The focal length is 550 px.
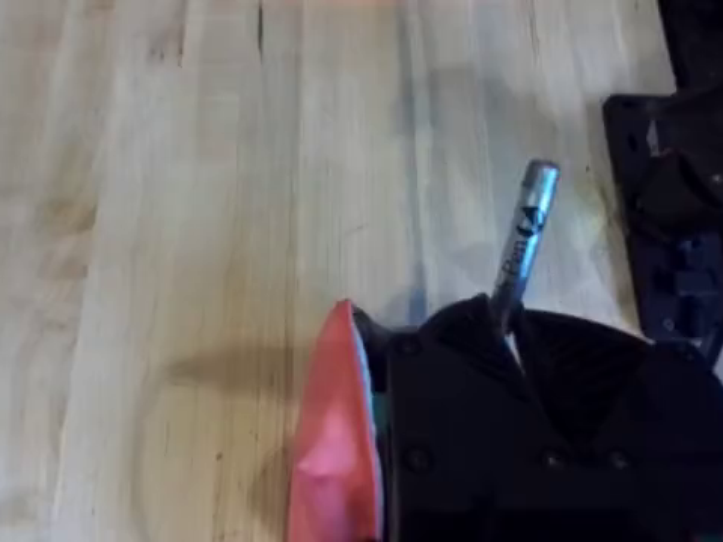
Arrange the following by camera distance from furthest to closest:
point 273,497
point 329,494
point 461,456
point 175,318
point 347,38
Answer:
1. point 347,38
2. point 175,318
3. point 273,497
4. point 329,494
5. point 461,456

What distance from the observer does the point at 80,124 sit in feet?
1.34

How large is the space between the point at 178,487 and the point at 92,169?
0.23m

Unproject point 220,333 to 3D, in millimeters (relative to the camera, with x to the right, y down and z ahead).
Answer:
(-93, 42, 367)

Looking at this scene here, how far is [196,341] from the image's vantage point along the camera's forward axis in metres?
0.36

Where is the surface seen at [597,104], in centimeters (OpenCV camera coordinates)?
(19.4, -13.7, 44.8)

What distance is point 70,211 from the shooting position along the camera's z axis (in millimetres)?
388

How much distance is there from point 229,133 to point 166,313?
14.3cm

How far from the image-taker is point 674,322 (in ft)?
1.26

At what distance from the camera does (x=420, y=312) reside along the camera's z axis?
0.38 meters

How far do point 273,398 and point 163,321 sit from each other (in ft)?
0.29

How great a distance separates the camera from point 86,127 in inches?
16.13

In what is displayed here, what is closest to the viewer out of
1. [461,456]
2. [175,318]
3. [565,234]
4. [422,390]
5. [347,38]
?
[461,456]

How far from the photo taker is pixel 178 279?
377 mm

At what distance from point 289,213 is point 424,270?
10.5cm

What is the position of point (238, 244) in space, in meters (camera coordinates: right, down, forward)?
(-0.086, -0.018, 0.388)

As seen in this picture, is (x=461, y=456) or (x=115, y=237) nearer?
(x=461, y=456)

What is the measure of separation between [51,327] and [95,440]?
0.08 meters

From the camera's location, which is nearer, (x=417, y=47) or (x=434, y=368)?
(x=434, y=368)

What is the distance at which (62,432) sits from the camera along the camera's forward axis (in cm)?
34.1

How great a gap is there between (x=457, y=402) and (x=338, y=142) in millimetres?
315

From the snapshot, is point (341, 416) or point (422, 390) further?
point (341, 416)

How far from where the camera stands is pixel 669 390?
0.14 metres
